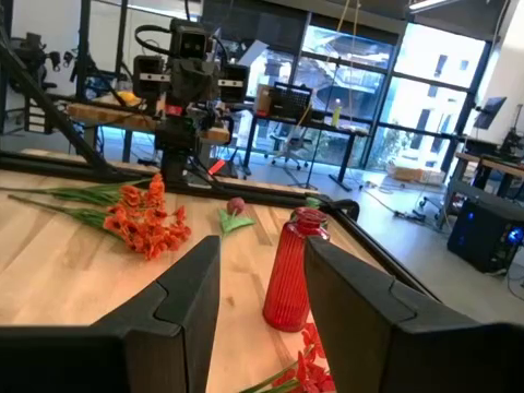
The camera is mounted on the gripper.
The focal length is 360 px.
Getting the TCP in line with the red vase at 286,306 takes 43 mm to the right and 192 mm down.
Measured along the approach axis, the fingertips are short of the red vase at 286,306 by 217 mm.
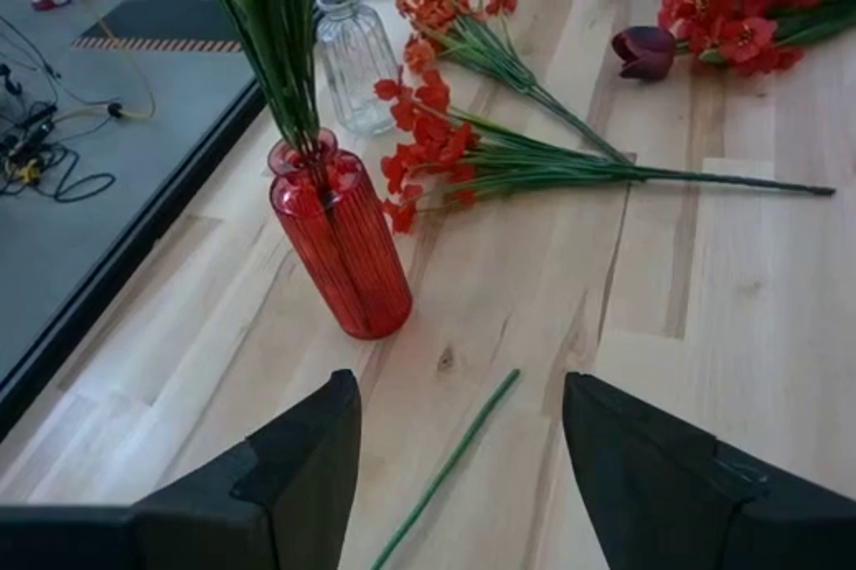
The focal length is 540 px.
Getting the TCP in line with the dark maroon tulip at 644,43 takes 169 mm to the right and 104 mm up.
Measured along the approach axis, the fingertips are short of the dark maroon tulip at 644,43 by 367 mm.
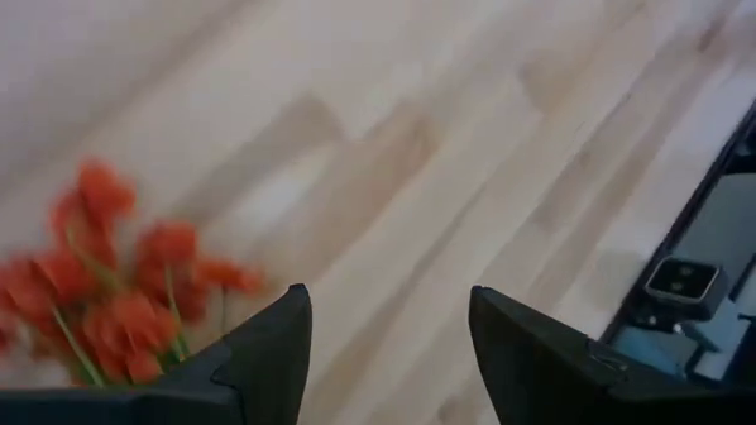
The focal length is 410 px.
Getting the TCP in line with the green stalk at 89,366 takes 126 mm to the left and 59 mm down.
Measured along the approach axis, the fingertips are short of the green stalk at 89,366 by 48 mm.
